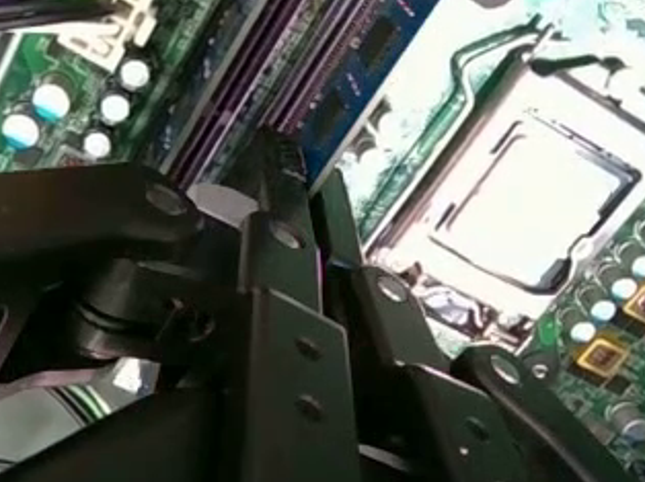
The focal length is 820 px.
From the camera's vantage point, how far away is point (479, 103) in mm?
184

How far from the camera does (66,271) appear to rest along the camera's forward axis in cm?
10.0

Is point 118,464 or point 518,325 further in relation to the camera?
point 518,325

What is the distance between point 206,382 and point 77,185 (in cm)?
3.1

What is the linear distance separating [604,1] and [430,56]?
0.038 metres

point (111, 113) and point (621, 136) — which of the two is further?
point (621, 136)

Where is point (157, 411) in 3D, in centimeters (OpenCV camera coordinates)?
(-1.8, 1.8, 8.6)

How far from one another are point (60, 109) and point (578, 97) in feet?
0.367

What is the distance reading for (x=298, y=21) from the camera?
16.8 cm

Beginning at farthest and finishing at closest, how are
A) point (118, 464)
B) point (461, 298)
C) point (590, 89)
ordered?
point (461, 298)
point (590, 89)
point (118, 464)

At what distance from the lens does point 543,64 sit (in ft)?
0.596

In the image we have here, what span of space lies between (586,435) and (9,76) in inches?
5.16

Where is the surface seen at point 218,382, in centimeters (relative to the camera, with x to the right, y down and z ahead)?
(-1.3, 1.8, 10.1)

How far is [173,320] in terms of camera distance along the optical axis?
0.106 metres

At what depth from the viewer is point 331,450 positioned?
0.082 m

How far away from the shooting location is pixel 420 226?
0.639 ft

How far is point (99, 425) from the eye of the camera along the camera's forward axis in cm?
8.1

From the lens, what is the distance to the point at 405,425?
102 mm

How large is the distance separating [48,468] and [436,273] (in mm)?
140

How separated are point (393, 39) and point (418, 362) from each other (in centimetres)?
7.3

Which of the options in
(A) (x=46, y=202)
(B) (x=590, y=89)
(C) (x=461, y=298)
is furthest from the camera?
(C) (x=461, y=298)

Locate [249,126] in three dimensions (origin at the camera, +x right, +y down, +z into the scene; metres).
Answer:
(-0.016, -0.025, 0.176)

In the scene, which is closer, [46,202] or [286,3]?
[46,202]
